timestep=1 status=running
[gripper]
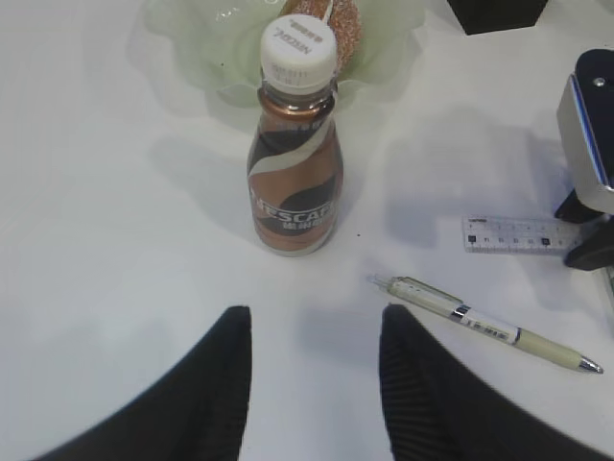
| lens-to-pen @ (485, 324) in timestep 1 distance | 30.1 cm |
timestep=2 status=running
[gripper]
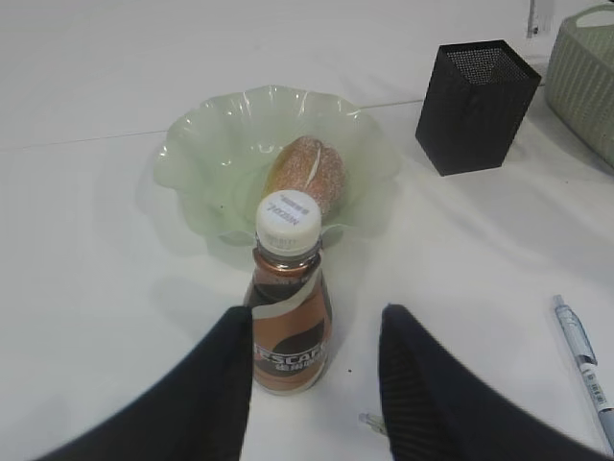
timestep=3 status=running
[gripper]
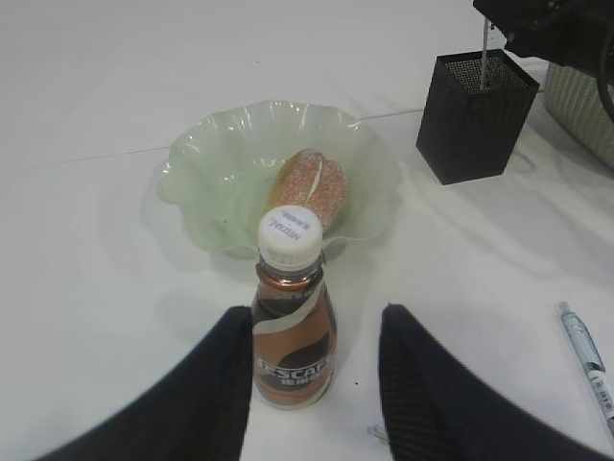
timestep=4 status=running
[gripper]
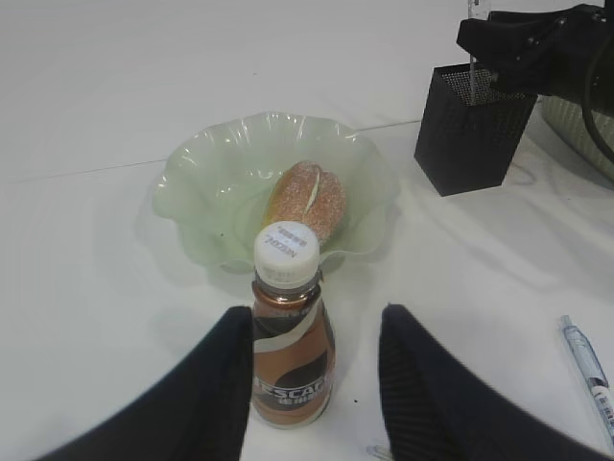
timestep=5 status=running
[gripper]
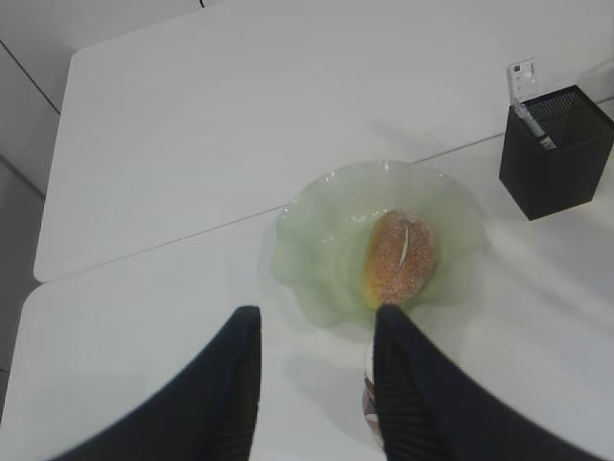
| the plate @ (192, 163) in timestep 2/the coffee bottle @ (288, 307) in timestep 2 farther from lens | the plate |
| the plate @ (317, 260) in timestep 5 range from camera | 53.4 cm |
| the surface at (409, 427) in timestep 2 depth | 9.4 cm |
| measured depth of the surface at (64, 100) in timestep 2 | 56.4 cm |
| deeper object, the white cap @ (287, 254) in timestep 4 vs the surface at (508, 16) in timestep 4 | the surface at (508, 16) in timestep 4 |
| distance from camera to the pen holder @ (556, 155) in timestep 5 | 44.0 cm |
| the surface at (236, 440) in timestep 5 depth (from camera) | 8.9 cm |
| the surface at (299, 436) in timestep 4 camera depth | 32.3 cm |
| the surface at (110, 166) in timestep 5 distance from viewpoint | 74.4 cm |
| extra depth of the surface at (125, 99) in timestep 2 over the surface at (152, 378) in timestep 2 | 23.0 cm |
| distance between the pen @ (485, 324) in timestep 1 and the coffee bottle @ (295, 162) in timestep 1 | 16.5 cm |
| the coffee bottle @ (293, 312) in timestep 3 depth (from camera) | 25.6 cm |
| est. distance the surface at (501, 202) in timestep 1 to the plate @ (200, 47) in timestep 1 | 27.3 cm |
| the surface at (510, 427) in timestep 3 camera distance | 6.9 cm |
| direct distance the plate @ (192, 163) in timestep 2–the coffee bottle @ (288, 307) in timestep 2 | 23.4 cm |
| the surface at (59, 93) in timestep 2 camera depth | 57.4 cm |
